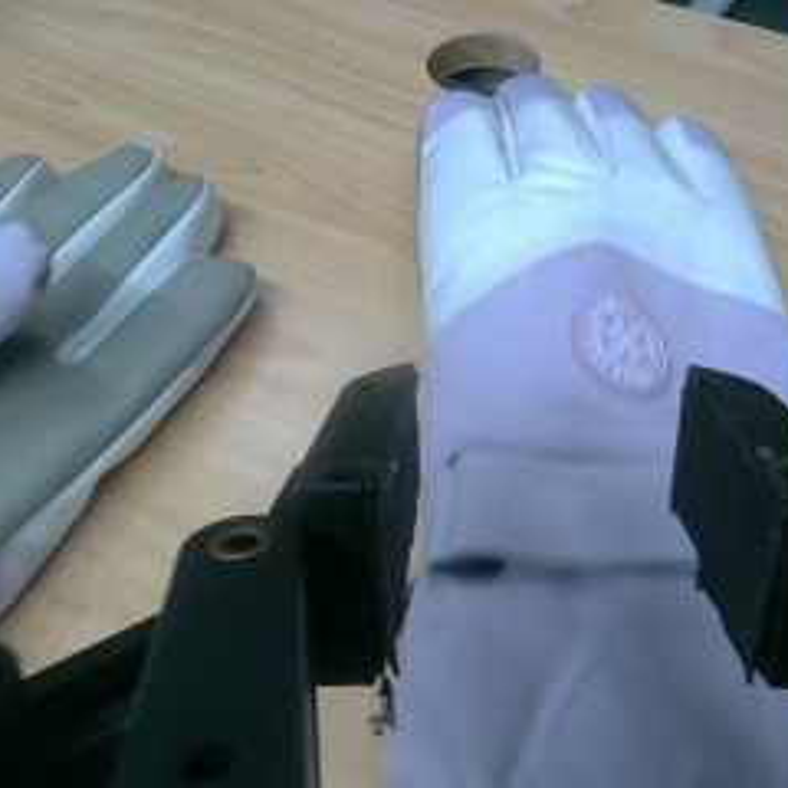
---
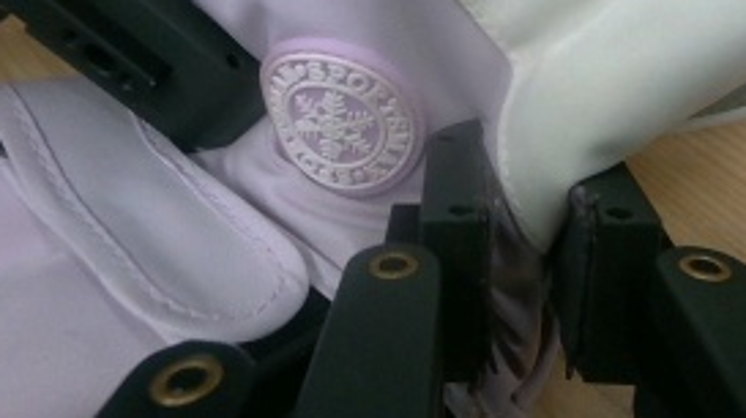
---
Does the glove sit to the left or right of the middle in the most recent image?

right

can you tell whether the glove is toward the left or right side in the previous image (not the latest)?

right

